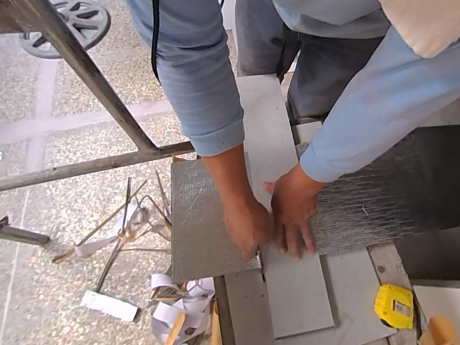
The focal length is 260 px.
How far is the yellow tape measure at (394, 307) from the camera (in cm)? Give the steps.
Opposite edges: (394, 284), (394, 328)
Physical span ~ 8.7 cm
Span in pixels = 328 - 284 = 44 px
Distance from the camera = focal length * physical span / span in pixels = 260 * 8.7 / 44 = 51.4 cm
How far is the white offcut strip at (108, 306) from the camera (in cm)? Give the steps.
Opposite edges: (82, 296), (136, 315)
Physical span ~ 20.1 cm
Span in pixels = sqrt((136 - 82)**2 + (315 - 296)**2) = 57 px
Distance from the camera = focal length * physical span / span in pixels = 260 * 20.1 / 57 = 91.7 cm
